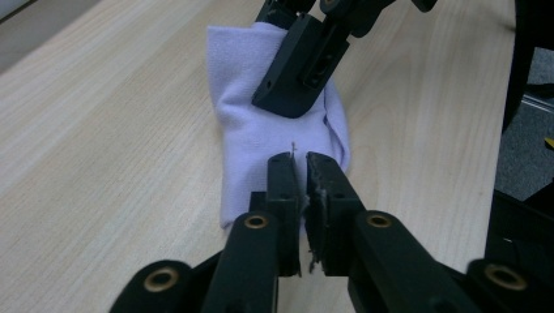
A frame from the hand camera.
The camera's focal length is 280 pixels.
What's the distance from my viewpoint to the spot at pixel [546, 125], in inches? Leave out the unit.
37.7
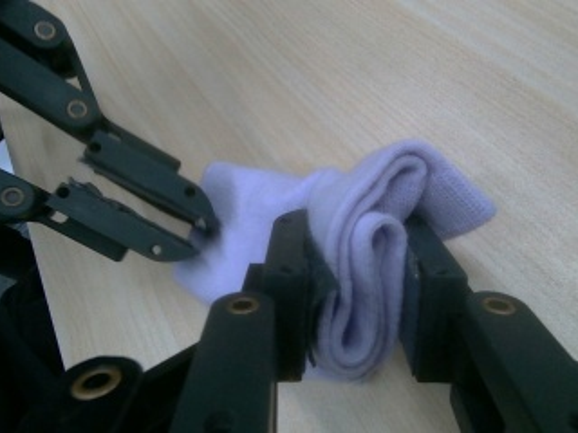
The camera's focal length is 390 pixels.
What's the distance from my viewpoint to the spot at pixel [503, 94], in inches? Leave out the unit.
4.7
